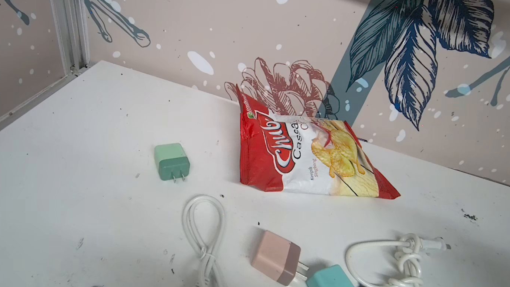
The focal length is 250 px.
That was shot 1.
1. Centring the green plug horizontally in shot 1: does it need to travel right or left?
Right.
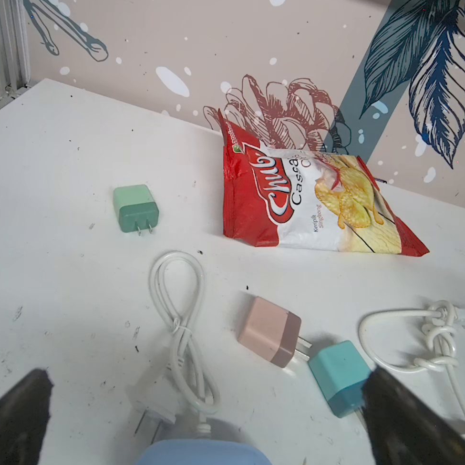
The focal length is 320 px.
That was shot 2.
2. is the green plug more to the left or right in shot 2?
Left.
